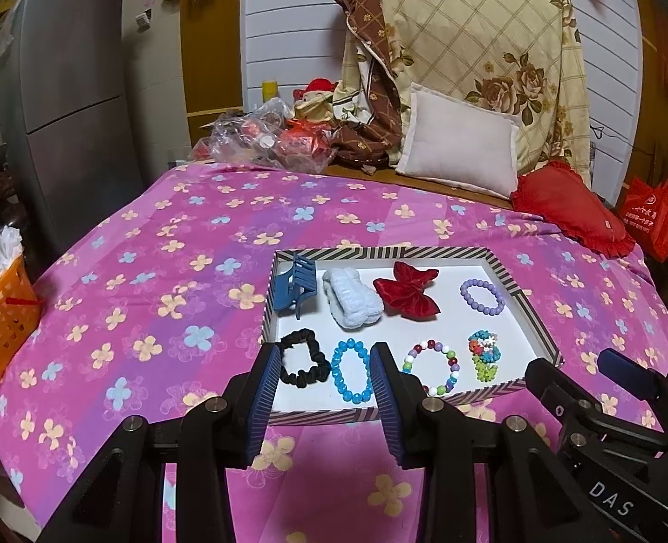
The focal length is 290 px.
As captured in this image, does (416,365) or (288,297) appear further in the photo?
(288,297)

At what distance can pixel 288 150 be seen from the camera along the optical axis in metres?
0.813

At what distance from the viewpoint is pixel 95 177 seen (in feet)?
2.870

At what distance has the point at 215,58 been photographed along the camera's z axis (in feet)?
3.039

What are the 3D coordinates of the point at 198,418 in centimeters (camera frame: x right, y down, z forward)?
(-3.8, 4.2, 6.7)

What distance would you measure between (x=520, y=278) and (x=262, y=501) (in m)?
0.470

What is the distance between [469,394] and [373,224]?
0.358 metres

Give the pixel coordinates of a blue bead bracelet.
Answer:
(349, 370)

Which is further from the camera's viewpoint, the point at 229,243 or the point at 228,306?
the point at 229,243

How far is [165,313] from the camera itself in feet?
1.087

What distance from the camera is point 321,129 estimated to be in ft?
2.809

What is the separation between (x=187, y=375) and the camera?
26.6 cm

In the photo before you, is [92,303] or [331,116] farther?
[331,116]

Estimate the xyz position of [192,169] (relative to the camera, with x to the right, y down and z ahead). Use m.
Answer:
(-0.394, -0.287, 0.698)

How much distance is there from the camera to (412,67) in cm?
78.9

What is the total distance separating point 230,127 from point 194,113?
22.79 inches

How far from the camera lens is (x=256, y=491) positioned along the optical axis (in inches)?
7.12

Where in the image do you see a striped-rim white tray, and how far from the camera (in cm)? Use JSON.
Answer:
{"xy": [530, 308], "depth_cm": 30.7}

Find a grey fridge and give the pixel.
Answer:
(69, 104)

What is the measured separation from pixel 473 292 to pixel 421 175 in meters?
0.552
